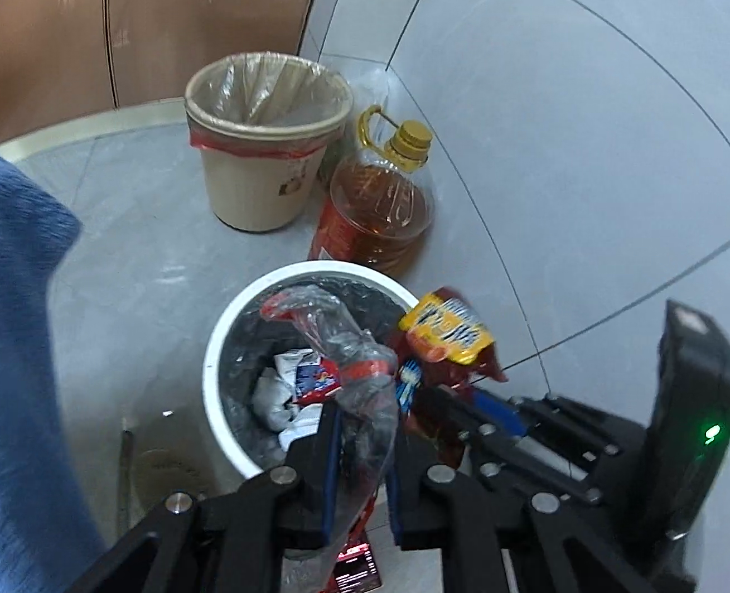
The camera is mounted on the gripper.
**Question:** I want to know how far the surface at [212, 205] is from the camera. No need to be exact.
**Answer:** ~618 mm

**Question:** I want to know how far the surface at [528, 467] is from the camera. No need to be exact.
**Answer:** ~116 mm

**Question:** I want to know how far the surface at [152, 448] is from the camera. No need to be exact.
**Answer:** ~428 mm

